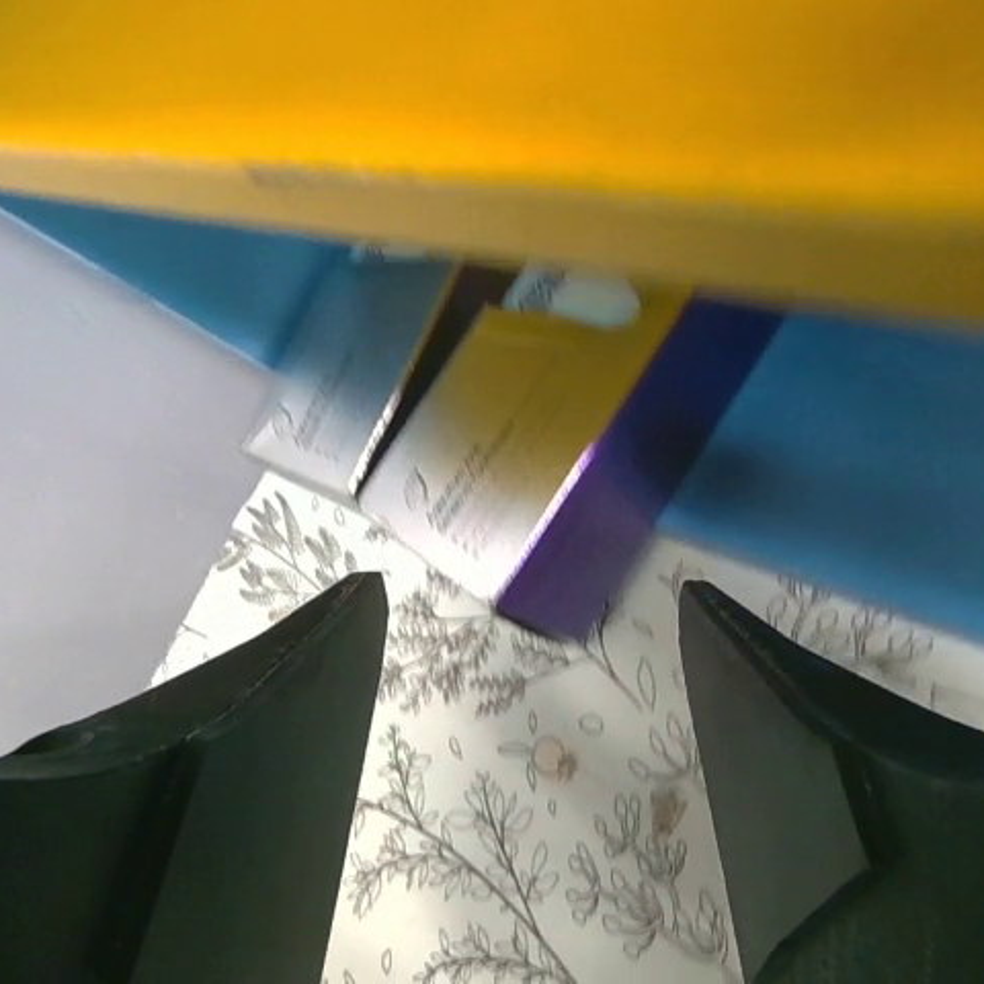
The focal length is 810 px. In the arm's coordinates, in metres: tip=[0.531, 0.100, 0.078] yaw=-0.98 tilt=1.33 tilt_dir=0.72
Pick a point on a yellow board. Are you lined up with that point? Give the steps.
Yellow board: at (534, 152)
Where the gripper would land if it went straight down: (635, 657)
Error right in the picture: about 0.047 m, ignoring height (the point only appears left of the landing spot because of the viewpoint)
Error up in the picture: about 0.002 m
Picture right, in the arm's axes = (cos(yaw), sin(yaw)) = (cos(-0.98), sin(-0.98)) = (0.557, -0.830)
Picture up, in the arm's axes = (-sin(yaw), cos(yaw)) = (0.830, 0.557)
Move = error right * picture right + error up * picture up = 0.047 * (0.557, -0.830) + 0.002 * (0.830, 0.557) = (0.028, -0.038) m
Goal = tip + move = (0.531, 0.100) + (0.028, -0.038) = (0.559, 0.062) m
Length of the move = sqrt(0.028^2 + (-0.038)^2) = 0.047 m
Lined up (within 0.02 m)? 0.047 >= 0.02, so no
